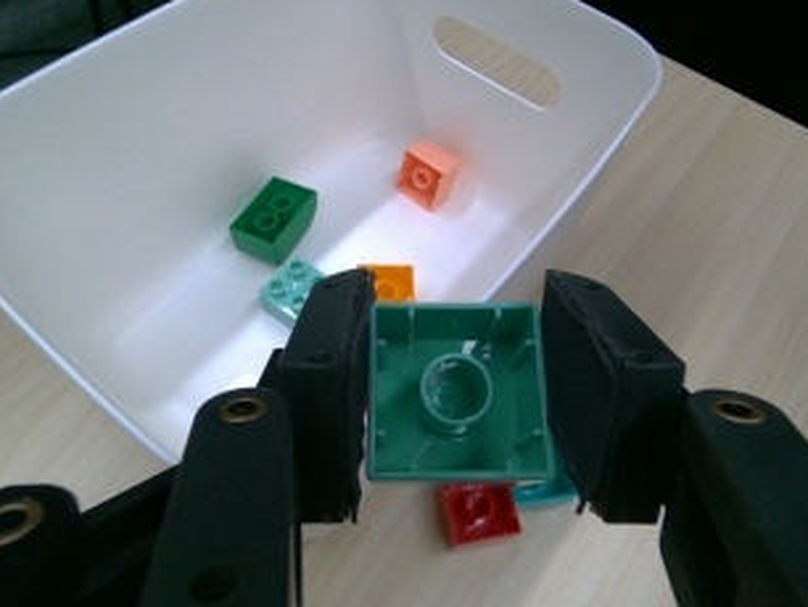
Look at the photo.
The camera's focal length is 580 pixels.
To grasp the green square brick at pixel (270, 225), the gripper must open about 3.7 cm.
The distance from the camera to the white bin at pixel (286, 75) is 31.5 cm.
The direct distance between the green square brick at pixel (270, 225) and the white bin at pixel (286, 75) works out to 8.5 cm.
